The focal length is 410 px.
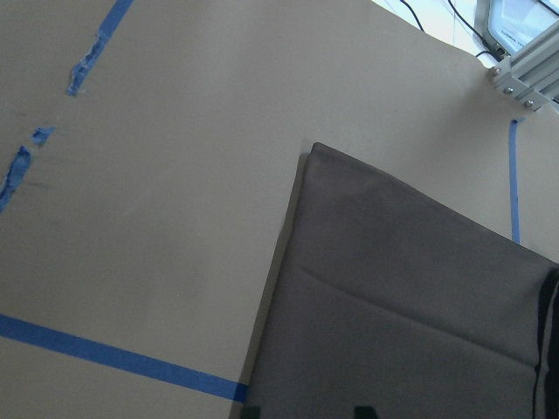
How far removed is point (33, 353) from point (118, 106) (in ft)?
0.53

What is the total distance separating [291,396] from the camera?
9.88 inches

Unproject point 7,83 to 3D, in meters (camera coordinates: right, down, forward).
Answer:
(-0.171, -0.081, 0.254)

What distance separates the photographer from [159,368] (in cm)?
23.0

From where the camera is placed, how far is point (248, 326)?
0.26 meters

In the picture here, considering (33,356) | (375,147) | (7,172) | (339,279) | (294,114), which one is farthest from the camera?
(375,147)

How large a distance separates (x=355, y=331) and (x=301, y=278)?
0.173 feet

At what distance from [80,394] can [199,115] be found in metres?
0.19

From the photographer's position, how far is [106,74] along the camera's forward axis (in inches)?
11.14

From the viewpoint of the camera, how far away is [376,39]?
415mm

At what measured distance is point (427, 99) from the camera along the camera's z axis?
41.4cm

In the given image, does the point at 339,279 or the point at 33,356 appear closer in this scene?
the point at 33,356

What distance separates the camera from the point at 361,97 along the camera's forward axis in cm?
37.6

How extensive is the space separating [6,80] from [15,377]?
0.18 meters

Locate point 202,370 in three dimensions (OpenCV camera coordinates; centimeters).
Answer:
(-4.6, 9.3, 23.9)

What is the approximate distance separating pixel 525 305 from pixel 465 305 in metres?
0.07

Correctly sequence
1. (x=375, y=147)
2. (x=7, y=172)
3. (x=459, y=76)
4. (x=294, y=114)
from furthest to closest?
(x=459, y=76)
(x=375, y=147)
(x=294, y=114)
(x=7, y=172)

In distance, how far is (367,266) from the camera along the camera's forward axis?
0.31m

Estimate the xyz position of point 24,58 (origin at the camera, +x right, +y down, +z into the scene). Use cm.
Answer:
(-16.7, -10.1, 26.4)

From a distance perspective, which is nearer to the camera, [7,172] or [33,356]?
[33,356]

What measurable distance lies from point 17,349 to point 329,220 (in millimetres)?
212

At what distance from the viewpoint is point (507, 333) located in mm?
342
